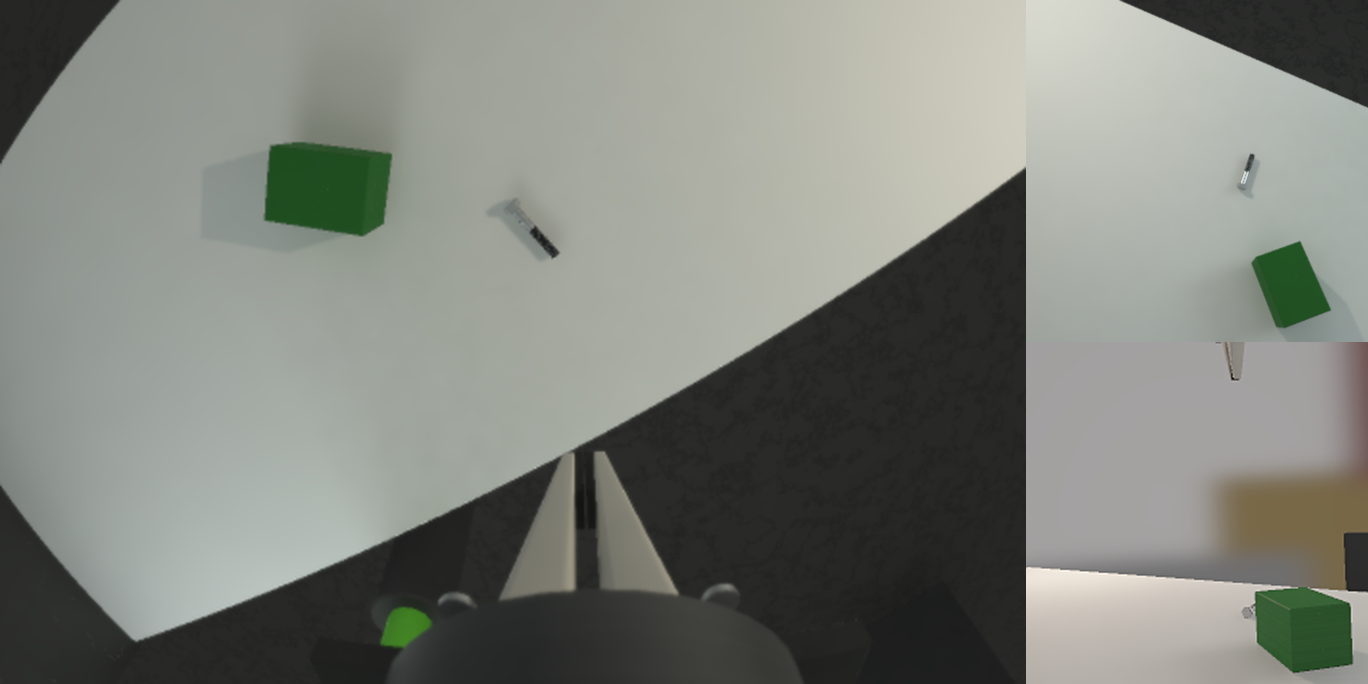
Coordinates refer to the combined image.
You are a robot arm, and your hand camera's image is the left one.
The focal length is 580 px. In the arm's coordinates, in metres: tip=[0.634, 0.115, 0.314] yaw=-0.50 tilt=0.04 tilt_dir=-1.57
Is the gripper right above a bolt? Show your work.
Bolt: pixel (531, 227)
Spot straight below the gripper: (568, 233)
Error right in the picture ≈ -0.027 m
Error up in the picture ≈ 0.008 m
Picture right, in the arm's axes = (cos(yaw), sin(yaw)) = (cos(-0.50), sin(-0.50)) = (0.878, -0.479)
Picture up, in the arm's axes = (-sin(yaw), cos(yaw)) = (0.479, 0.878)
Move = error right × picture right + error up × picture up = -0.027 × (0.878, -0.479) + 0.008 × (0.479, 0.878) = (-0.020, 0.020) m
Target = tip + move = (0.634, 0.115) + (-0.020, 0.020) = (0.614, 0.135) m
Distance to move = √((-0.020)² + 0.020²) = 0.028 m
Lined up (within 0.02 m)? 0.028 ≥ 0.02, so no
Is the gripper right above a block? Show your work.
Block: pixel (327, 187)
Spot straight below the gripper: (568, 233)
Error right in the picture ≈ -0.165 m
Error up in the picture ≈ 0.052 m
Picture right, in the arm's axes = (cos(yaw), sin(yaw)) = (cos(-0.50), sin(-0.50)) = (0.878, -0.479)
Picture up, in the arm's axes = (-sin(yaw), cos(yaw)) = (0.479, 0.878)
Move = error right × picture right + error up × picture up = -0.165 × (0.878, -0.479) + 0.052 × (0.479, 0.878) = (-0.120, 0.125) m
Target = tip + move = (0.634, 0.115) + (-0.120, 0.125) = (0.514, 0.240) m
Distance to move = √((-0.120)² + 0.125²) = 0.173 m
Lined up (within 0.02 m)? 0.173 ≥ 0.02, so no
